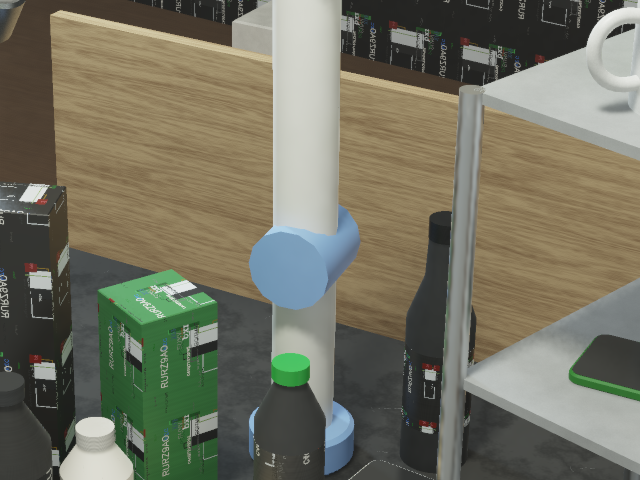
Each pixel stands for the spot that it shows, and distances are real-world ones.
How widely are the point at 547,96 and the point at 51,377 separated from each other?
0.481 meters

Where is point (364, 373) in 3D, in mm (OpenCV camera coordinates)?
(42, 127, 1767)

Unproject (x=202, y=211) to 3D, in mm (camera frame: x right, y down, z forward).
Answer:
(-132, -32, 2074)

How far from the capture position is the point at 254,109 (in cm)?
198.7

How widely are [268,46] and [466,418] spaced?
7.252 ft

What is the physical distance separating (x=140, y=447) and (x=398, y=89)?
1.841 ft

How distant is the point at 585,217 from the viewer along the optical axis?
183.8cm

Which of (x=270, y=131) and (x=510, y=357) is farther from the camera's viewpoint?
(x=270, y=131)

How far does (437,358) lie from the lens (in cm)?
156.3

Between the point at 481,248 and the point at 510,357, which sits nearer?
the point at 510,357

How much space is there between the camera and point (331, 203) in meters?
1.515

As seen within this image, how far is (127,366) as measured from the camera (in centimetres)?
147.5

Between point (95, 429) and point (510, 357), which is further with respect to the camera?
point (95, 429)

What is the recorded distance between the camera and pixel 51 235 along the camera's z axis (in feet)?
4.634

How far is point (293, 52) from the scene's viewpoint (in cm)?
145.0

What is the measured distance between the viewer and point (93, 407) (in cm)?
169.9

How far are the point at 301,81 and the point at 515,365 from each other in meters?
0.294
